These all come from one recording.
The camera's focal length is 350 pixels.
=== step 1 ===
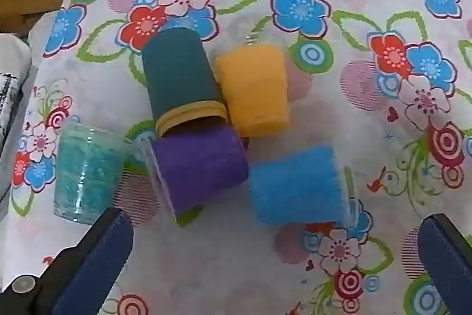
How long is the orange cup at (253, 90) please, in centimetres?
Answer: About 8.5 cm, I think.
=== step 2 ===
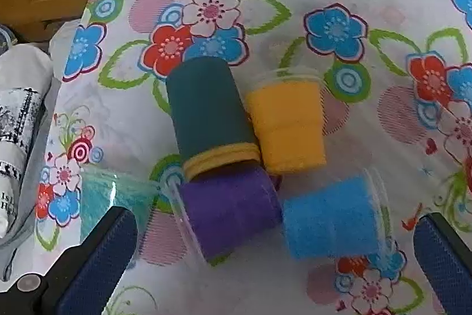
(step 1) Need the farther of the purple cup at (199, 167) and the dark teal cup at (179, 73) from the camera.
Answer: The dark teal cup is further.
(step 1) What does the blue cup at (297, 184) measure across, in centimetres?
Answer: roughly 7.6 cm
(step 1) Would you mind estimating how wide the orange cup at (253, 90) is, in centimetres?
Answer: It's about 6.0 cm across.
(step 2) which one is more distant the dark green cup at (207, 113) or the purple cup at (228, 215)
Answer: Farther: the dark green cup
